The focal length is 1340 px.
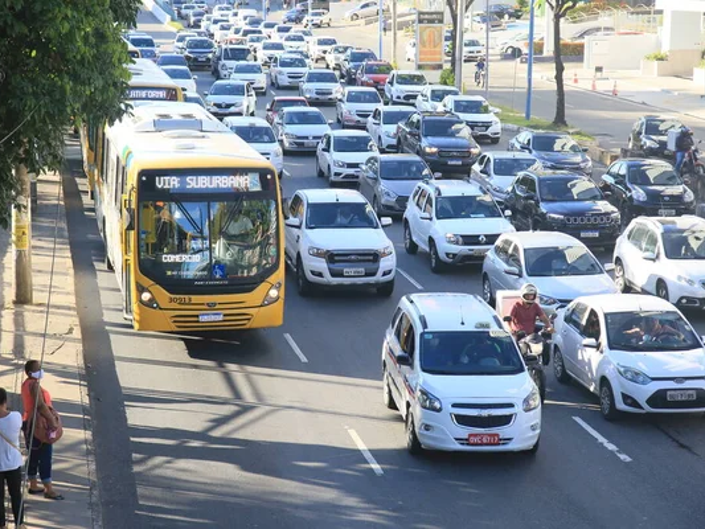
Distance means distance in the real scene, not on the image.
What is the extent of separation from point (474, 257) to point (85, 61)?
46.0 ft

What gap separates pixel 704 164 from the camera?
136ft

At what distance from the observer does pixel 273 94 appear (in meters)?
62.6

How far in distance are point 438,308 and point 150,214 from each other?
520cm

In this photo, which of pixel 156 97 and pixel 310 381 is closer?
pixel 310 381

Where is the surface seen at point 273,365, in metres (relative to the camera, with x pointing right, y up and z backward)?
(-1.24, -1.59, -21.09)

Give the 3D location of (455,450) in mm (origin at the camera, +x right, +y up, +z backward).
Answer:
(1226, -2208, -15978)

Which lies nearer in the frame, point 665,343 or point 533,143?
point 665,343

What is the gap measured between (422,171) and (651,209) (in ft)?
19.3

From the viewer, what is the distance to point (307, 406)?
18827mm

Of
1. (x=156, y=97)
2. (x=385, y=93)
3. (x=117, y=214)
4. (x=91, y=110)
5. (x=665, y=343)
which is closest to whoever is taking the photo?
(x=91, y=110)

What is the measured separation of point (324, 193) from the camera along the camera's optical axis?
89.0 feet

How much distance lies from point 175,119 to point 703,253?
9.74 metres

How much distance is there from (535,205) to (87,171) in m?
12.5

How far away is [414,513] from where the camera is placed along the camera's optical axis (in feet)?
48.0

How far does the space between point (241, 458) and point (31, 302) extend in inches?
357

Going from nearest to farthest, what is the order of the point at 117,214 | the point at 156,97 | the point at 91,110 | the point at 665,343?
the point at 91,110, the point at 665,343, the point at 117,214, the point at 156,97

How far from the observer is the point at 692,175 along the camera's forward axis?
36.7 m

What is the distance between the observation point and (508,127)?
167 feet

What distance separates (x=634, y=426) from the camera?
17849 mm

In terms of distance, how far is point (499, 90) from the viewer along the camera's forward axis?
66636 millimetres

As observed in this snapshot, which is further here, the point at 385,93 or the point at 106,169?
the point at 385,93

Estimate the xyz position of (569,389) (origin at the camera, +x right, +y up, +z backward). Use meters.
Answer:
(3.18, -1.83, -19.71)
